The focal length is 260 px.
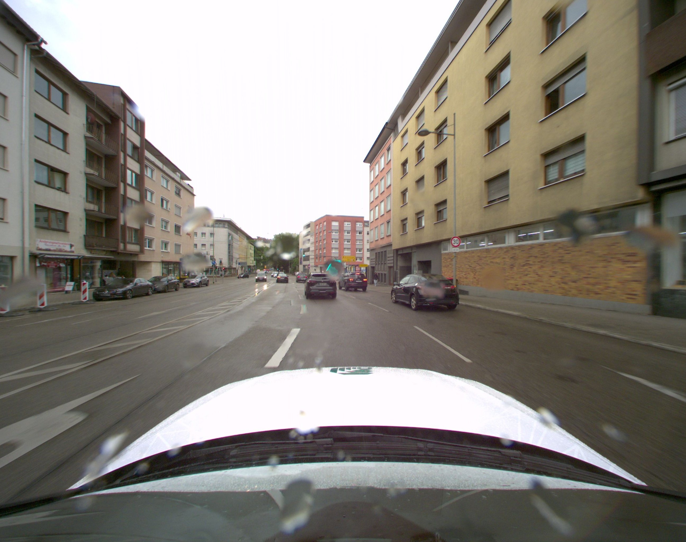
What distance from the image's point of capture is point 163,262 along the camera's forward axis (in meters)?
33.9

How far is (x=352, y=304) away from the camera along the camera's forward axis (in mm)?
12358

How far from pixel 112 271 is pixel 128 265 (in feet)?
9.70

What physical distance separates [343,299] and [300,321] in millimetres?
6885

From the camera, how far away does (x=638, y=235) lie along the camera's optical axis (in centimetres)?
782

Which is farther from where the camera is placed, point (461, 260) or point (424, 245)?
point (424, 245)

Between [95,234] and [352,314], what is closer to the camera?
[352,314]

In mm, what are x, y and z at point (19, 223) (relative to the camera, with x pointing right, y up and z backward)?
(-19978, 2753, -15639)

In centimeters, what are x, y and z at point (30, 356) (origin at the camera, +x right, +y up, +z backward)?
(-609, -164, -492)

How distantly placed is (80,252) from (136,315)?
668 inches

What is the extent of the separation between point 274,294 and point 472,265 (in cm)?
1311

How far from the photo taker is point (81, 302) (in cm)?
1498

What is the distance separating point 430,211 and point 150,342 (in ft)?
60.6

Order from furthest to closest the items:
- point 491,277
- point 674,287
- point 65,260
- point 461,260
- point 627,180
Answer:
1. point 65,260
2. point 461,260
3. point 491,277
4. point 627,180
5. point 674,287

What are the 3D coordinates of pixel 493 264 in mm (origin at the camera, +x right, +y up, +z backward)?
(7776, 262, -13697)

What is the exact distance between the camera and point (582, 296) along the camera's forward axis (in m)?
9.37

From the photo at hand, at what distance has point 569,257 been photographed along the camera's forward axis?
985 centimetres

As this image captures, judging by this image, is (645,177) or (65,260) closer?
(645,177)

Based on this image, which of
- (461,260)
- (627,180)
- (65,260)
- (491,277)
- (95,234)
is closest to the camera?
(627,180)

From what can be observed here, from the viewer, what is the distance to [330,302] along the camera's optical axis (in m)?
13.0

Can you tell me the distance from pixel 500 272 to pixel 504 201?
11.6 feet

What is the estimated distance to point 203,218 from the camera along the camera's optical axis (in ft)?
217

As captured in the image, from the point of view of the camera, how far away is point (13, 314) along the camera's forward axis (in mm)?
10734
